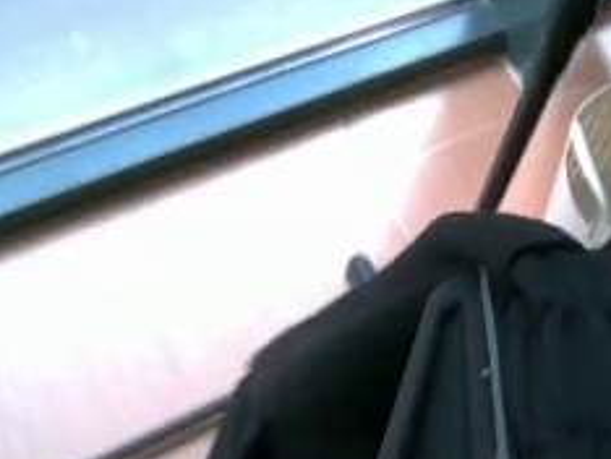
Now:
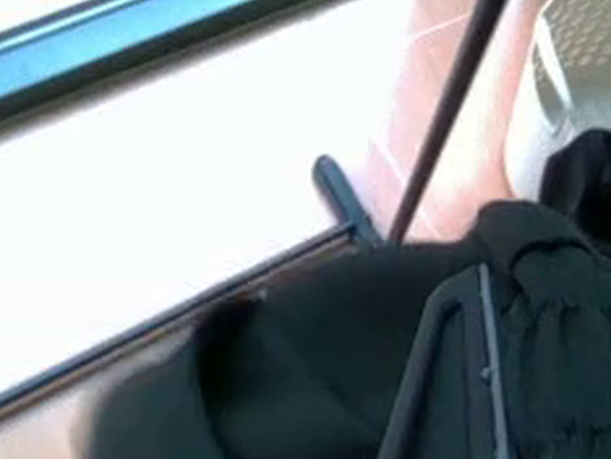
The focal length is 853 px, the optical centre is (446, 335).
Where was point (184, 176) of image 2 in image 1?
[220, 275]
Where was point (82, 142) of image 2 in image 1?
[122, 242]
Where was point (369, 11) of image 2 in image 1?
[403, 119]
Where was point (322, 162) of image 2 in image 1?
[356, 262]
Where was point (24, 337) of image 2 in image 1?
[55, 434]
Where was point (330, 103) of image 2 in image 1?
[365, 205]
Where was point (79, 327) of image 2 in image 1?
[110, 424]
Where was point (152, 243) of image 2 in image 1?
[186, 341]
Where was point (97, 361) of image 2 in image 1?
out of view
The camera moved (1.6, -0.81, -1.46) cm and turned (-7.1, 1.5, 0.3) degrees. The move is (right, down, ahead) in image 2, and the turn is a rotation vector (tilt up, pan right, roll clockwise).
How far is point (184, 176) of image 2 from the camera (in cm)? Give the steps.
Match in image 1: (220, 275)
Lens distortion: small
Without the rotation = (220, 275) rotated by (7.1, -1.5, -0.3) degrees = (191, 168)
Parallax in y = 168 - 176 = -8 px, too small to triangulate
Depth by eye ~ 132.5 cm
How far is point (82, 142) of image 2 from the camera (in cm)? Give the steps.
Match in image 1: (122, 242)
Lens distortion: small
Without the rotation = (122, 242) rotated by (7.1, -1.5, -0.3) degrees = (88, 133)
Parallax in y = 133 - 142 = -9 px, too small to triangulate
Depth by eye ~ 130.7 cm
